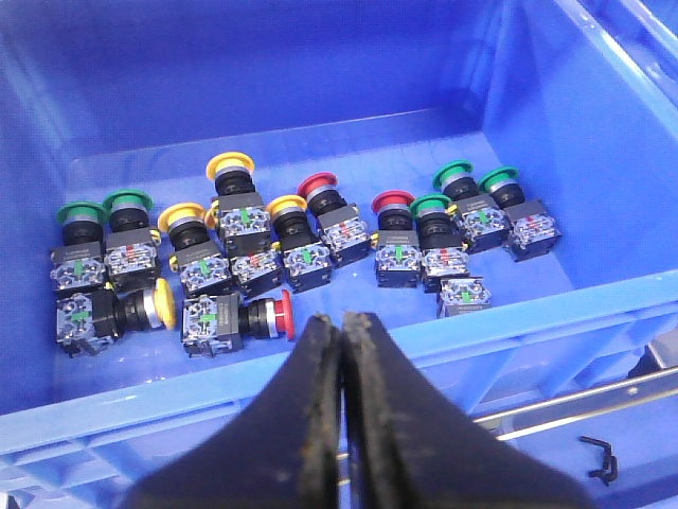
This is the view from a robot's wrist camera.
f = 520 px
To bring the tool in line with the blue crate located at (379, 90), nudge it right.
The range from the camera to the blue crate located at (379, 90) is 50.7 cm.
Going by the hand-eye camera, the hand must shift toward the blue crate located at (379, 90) up.
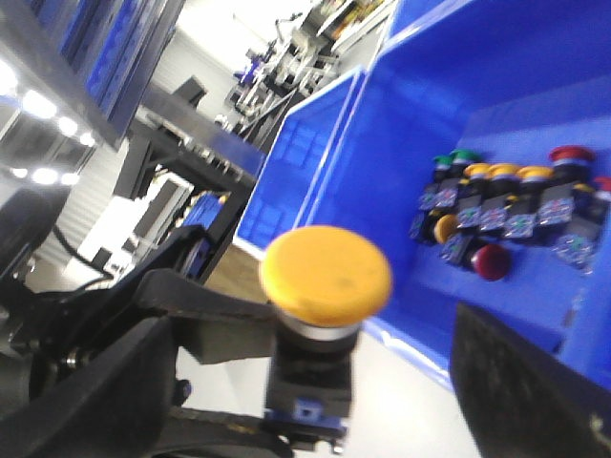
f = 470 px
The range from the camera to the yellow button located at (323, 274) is 12.6 cm.
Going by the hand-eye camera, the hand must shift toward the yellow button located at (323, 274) up.
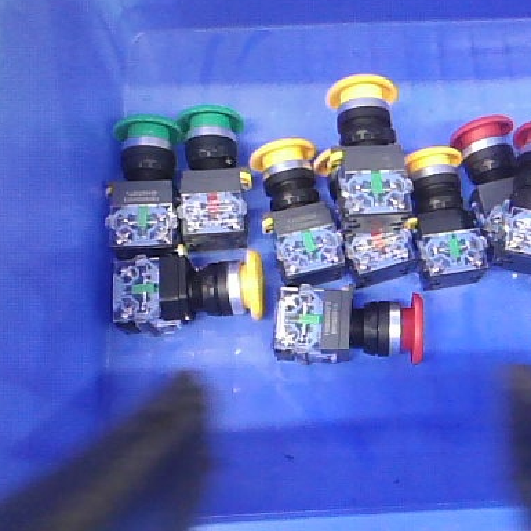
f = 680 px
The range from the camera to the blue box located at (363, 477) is 34.7 cm.
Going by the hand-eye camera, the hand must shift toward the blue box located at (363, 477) down.
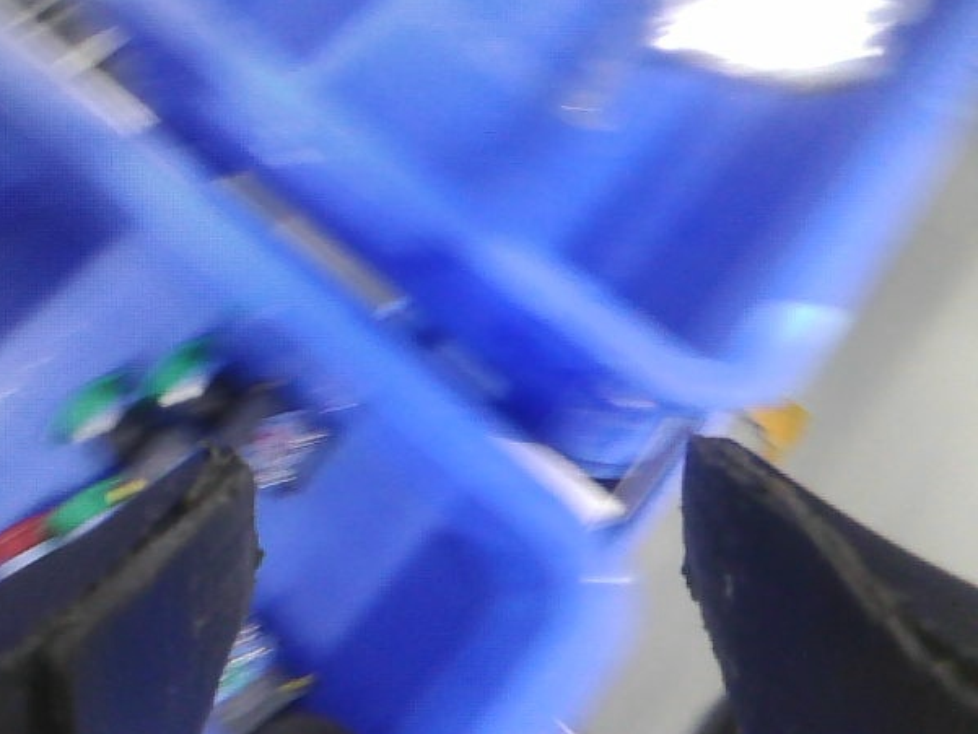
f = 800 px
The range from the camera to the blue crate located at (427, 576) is 35.7 cm.
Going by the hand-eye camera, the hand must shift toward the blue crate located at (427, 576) down.
